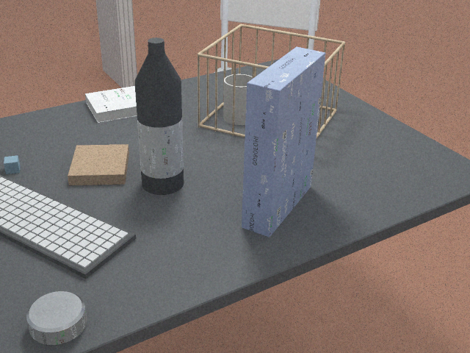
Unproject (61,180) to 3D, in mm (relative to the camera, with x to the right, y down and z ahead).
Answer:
(-366, 9, 1253)

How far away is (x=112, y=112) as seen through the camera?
4.865 feet

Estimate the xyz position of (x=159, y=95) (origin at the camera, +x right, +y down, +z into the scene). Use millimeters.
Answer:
(-139, -149, 1099)

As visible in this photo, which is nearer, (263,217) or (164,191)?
(263,217)

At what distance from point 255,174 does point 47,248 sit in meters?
0.39

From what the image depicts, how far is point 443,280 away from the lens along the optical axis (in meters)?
2.20

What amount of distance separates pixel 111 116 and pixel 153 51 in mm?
441

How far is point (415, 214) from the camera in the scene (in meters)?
1.18

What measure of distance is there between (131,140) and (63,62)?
271.7cm

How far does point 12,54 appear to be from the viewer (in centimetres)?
399.4

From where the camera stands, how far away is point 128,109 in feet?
4.92

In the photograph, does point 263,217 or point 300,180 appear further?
point 300,180

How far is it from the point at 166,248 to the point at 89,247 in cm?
13.4

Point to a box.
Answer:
(99, 165)

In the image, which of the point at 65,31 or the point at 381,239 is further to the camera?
the point at 65,31

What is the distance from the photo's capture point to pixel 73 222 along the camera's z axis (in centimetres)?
110.3

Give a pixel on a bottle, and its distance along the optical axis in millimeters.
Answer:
(159,122), 1128 millimeters

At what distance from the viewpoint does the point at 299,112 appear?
3.487ft

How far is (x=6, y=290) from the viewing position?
971mm
